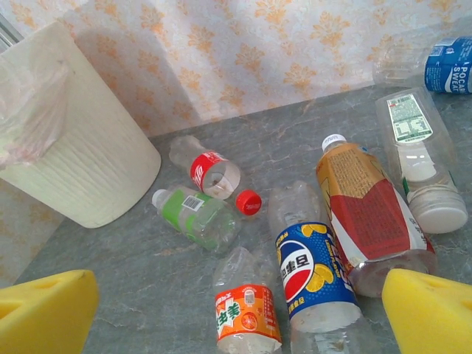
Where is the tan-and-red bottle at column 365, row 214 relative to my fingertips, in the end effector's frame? right by 104 mm, down by 61 mm and forward by 131 mm
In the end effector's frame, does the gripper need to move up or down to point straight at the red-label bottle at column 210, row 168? down
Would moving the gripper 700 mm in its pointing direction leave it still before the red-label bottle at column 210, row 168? no
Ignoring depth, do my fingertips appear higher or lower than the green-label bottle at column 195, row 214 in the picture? lower
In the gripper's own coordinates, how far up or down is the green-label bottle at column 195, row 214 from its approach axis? down by 126 mm
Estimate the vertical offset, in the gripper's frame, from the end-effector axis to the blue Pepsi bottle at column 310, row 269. down by 100 mm
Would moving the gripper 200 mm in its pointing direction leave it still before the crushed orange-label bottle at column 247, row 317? no
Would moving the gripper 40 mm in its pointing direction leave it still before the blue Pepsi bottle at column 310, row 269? yes
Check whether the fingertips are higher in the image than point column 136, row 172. no
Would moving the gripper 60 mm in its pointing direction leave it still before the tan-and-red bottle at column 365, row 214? yes
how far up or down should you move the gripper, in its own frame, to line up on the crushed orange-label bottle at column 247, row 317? down by 137 mm
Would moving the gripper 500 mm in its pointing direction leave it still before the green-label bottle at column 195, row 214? no
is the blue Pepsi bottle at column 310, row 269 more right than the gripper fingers yes
